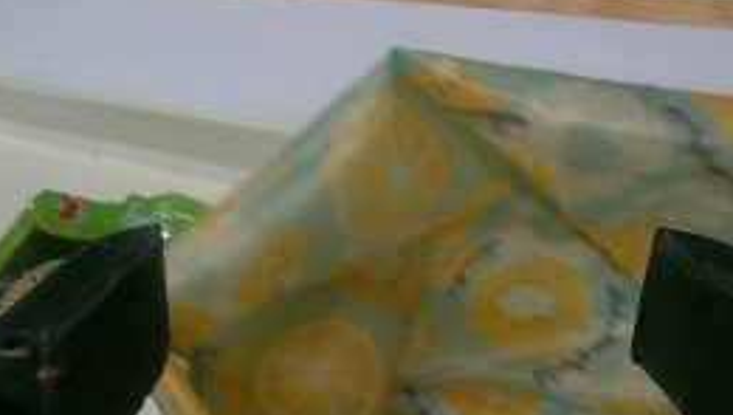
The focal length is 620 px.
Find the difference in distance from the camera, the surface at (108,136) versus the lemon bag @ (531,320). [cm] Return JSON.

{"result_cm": 13.2}

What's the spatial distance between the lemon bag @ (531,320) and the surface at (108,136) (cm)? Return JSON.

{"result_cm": 27.2}

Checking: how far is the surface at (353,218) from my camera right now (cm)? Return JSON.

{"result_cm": 18.0}

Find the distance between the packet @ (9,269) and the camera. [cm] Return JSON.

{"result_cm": 29.5}

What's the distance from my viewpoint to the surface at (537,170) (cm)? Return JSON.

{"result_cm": 18.7}

